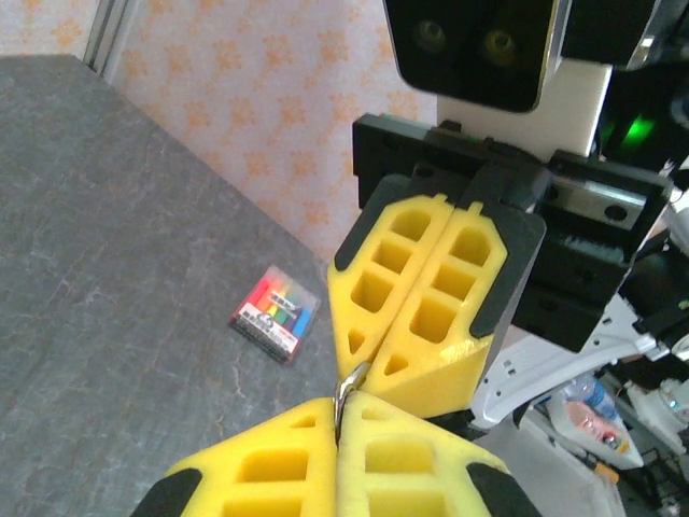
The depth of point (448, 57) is 0.119 m.
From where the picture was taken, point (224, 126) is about 0.777 m away.
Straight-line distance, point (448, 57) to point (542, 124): 0.042 m.
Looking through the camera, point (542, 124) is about 0.138 m away.
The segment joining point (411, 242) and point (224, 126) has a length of 0.733 m.
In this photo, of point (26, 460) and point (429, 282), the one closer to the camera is point (429, 282).
